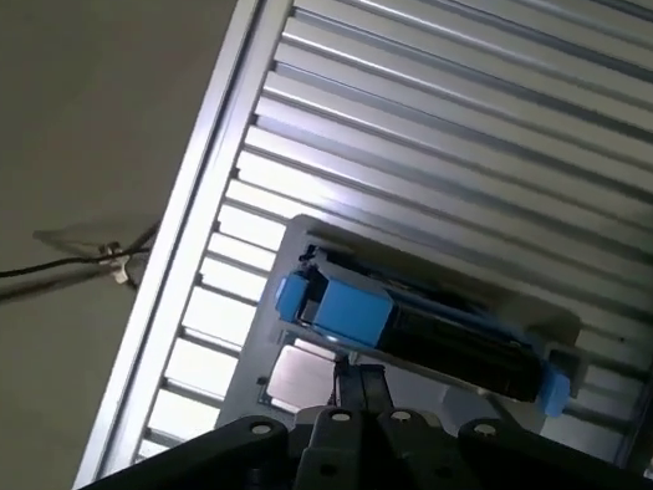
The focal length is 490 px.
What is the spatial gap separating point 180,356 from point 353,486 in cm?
29.7

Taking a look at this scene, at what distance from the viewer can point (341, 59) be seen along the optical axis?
33.8cm

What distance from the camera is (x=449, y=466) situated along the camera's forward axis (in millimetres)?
83

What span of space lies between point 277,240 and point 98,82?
919mm

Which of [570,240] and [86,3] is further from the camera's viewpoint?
[86,3]

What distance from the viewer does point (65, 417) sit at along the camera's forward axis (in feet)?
3.693

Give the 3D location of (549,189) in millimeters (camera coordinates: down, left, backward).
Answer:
(-39, -156, -340)

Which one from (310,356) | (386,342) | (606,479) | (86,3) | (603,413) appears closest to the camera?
(606,479)

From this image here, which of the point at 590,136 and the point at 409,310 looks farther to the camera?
the point at 590,136

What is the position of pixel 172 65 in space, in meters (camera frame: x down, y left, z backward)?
(-0.392, 0.336, -1.046)

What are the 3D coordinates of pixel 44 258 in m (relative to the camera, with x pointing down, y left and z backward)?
(0.029, 0.635, -1.085)

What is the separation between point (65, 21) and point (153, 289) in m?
0.979

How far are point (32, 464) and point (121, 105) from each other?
0.856m

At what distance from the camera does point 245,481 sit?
94mm

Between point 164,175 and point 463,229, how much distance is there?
864 mm

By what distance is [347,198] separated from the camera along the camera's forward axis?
342mm

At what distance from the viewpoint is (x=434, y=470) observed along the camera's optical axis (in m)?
0.082

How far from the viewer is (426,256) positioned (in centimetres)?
34.4

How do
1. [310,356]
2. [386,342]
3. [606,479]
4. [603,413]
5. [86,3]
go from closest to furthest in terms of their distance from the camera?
[606,479] < [386,342] < [310,356] < [603,413] < [86,3]

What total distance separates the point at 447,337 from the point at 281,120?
0.685 feet

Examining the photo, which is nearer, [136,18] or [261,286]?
[261,286]

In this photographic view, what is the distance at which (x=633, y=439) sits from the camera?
13.50 inches

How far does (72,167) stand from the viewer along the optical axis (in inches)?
42.05
